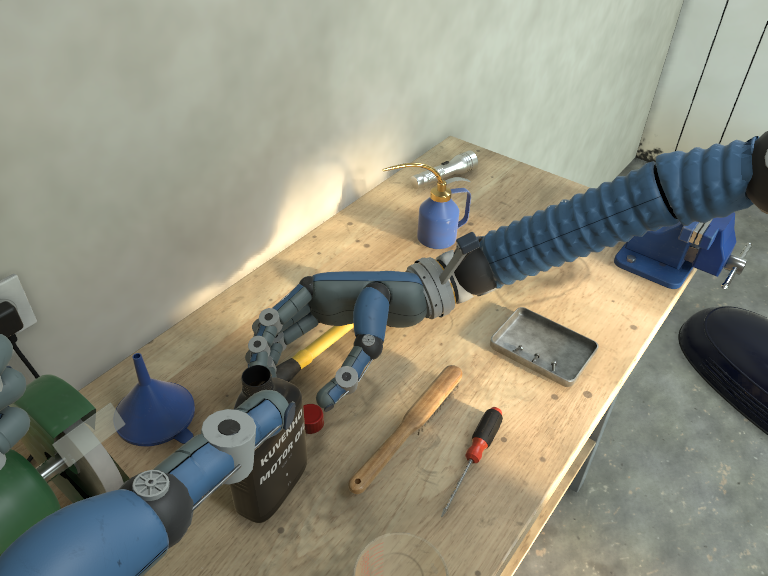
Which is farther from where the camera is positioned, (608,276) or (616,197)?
(608,276)

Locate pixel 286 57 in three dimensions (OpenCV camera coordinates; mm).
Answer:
(-158, -374, 1090)

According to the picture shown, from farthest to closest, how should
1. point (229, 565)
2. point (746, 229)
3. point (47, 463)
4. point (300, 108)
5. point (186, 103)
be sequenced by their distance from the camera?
1. point (746, 229)
2. point (300, 108)
3. point (186, 103)
4. point (229, 565)
5. point (47, 463)

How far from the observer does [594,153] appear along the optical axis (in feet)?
9.099

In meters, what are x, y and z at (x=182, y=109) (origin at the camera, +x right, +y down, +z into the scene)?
(-0.289, -0.256, 0.964)

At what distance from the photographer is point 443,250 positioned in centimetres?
130.7

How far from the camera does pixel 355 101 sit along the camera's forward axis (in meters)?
1.291

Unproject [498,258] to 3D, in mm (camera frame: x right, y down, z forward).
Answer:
(157, -41, 923)

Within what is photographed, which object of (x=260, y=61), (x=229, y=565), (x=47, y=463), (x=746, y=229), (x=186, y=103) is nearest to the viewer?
(x=47, y=463)

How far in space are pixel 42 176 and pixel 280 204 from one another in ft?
1.533

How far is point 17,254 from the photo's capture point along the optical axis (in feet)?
2.788

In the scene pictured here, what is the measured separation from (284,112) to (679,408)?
5.512 ft

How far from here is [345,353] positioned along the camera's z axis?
1094mm

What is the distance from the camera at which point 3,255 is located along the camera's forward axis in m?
0.835

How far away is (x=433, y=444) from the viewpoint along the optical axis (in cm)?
96.4

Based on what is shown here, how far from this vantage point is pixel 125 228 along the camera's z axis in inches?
38.23

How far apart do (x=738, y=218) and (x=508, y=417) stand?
8.195 ft

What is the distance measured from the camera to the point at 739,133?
302.4 centimetres

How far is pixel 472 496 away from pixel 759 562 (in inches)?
52.36

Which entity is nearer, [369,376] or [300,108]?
[369,376]

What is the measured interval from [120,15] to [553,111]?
163.1 cm

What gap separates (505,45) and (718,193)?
108.2 cm

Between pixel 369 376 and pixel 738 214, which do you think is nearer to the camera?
pixel 369 376
